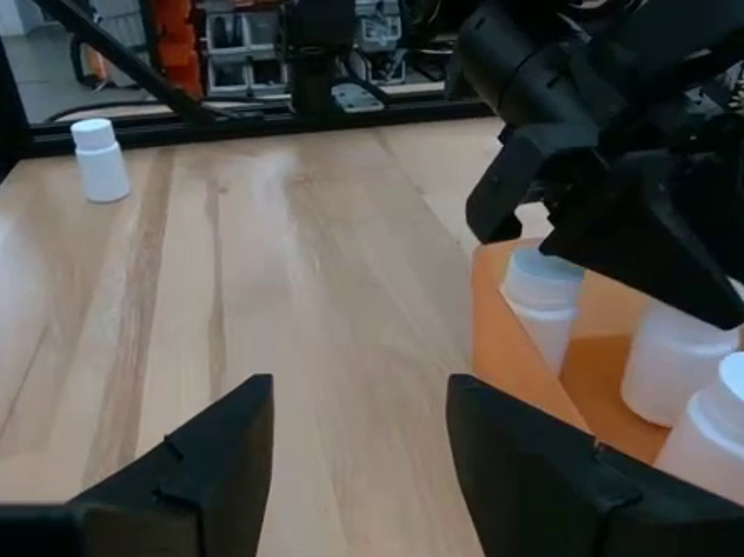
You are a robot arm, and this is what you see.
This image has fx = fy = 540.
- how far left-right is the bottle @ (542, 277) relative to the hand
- 9.8 cm to the right.
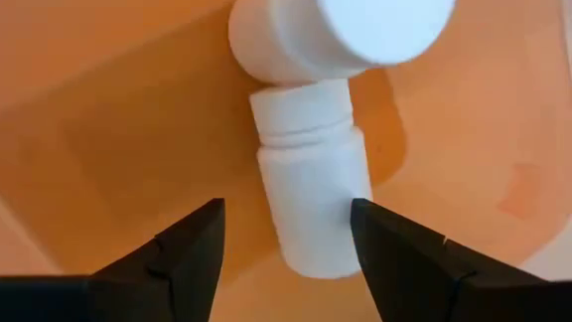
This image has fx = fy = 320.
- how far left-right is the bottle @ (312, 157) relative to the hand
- 0.8 cm to the right.
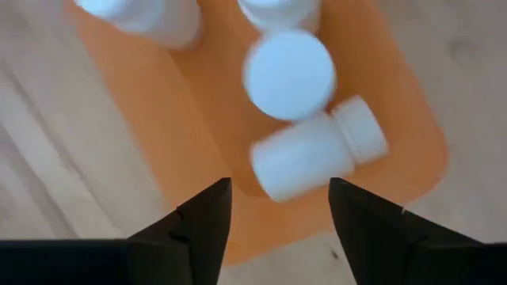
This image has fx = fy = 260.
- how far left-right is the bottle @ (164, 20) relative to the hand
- 5.8 cm to the left.
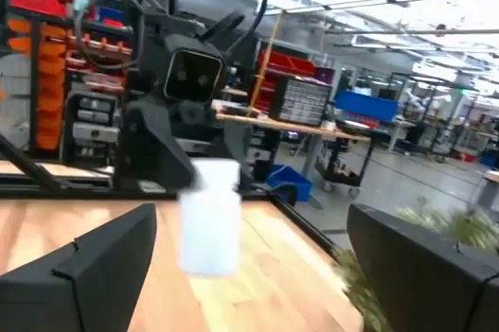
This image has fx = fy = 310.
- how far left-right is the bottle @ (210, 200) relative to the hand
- 1.7 cm to the left.
